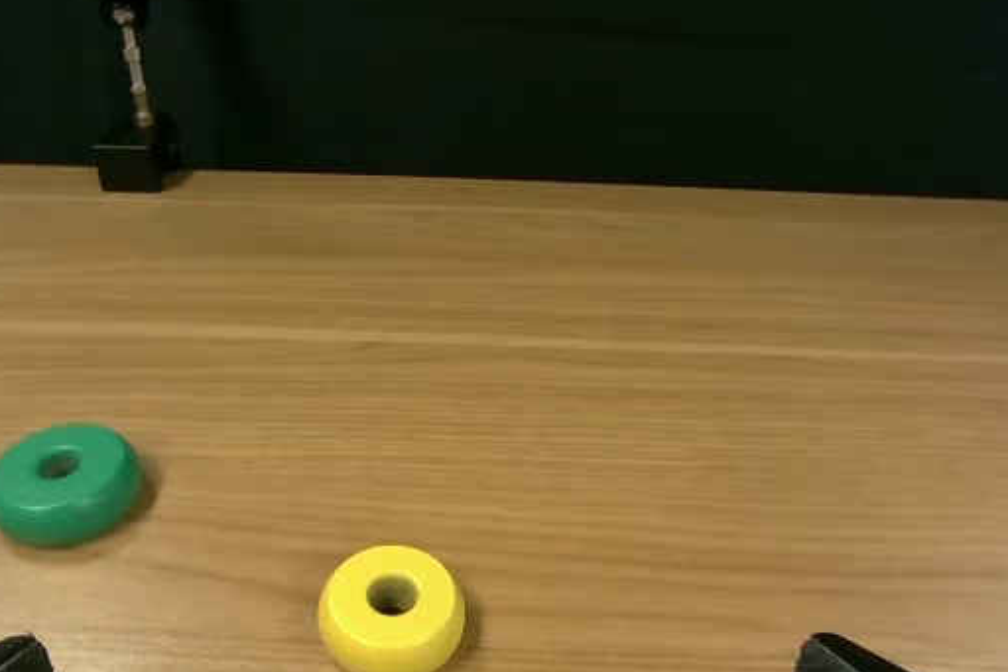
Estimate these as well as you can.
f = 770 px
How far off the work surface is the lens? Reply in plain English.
The camera is at 22.6 cm.
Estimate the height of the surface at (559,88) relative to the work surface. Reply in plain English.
Its height is 4.8 cm.
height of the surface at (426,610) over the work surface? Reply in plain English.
It's 2.1 cm up.
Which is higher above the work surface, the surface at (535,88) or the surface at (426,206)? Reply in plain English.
It's the surface at (535,88).
